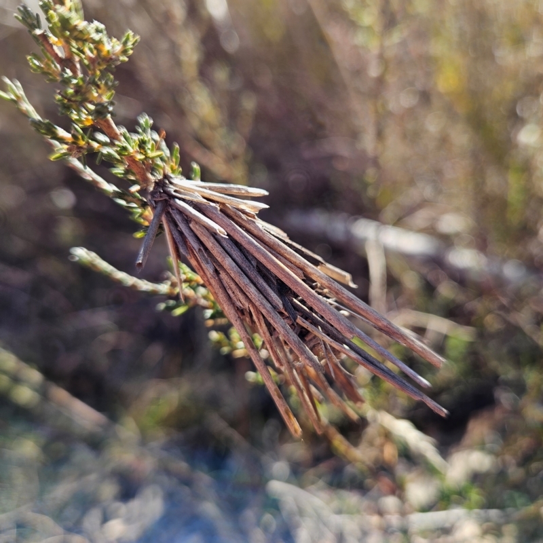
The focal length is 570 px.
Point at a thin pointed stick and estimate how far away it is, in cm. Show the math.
Location: (307, 292)
Edge pixels: (208, 211), (427, 384)
Size in the image = sqrt((427 - 208)**2 + (384 - 211)**2) = 279 px
True size ~ 3.4 cm
Depth = focal length * true size / size in the image = 570 * 3.4 / 279 = 6.9 cm
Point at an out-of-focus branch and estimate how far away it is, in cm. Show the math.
Location: (402, 244)
Edge pixels: (286, 216), (531, 275)
Size in the image = sqrt((531 - 286)**2 + (275 - 216)**2) = 252 px
True size ~ 8.0 cm
Depth = focal length * true size / size in the image = 570 * 8.0 / 252 = 18.1 cm
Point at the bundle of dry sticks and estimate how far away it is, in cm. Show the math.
Location: (277, 294)
Edge pixels: (155, 183), (443, 414)
Size in the image = sqrt((443 - 155)**2 + (414 - 183)**2) = 369 px
True size ~ 4.5 cm
Depth = focal length * true size / size in the image = 570 * 4.5 / 369 = 7.0 cm
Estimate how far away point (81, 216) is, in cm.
20.6
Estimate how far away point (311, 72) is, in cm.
19.7
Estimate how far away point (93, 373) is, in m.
0.20
